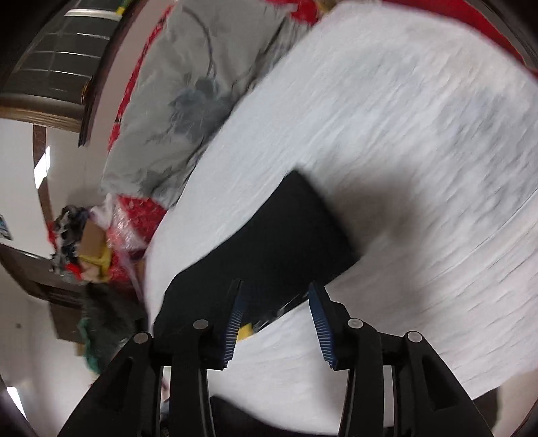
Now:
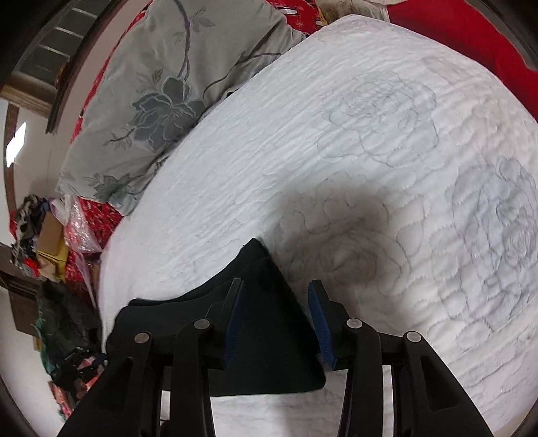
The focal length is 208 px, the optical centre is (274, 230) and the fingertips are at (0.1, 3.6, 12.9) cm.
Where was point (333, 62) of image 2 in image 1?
[338, 48]
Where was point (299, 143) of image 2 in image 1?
[316, 127]
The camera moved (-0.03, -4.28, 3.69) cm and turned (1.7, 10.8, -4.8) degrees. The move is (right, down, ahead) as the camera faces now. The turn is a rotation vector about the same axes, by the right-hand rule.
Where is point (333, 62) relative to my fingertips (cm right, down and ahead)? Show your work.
Same point in image 1: (338, 48)
Lens distortion: too large to triangulate
Depth by eye ≈ 17.3 cm
Right of the camera ≈ 6.9 cm
Down from the camera ≈ -19.4 cm
Offset = (right, down, depth) − fingertips = (6.9, -19.4, 17.3) − (0.1, 3.6, 12.9) = (6.8, -23.0, 4.4) cm
Between the fingers? no
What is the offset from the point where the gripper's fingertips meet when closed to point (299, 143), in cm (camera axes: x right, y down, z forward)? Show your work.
Same point in image 1: (316, 127)
Lens distortion: too large to triangulate
Depth by eye ≈ 17.0 cm
Right of the camera ≈ 2.2 cm
Down from the camera ≈ -7.6 cm
Offset = (right, down, depth) − fingertips = (2.2, -7.6, 17.0) − (0.1, 3.6, 12.9) = (2.1, -11.2, 4.1) cm
Between the fingers? no
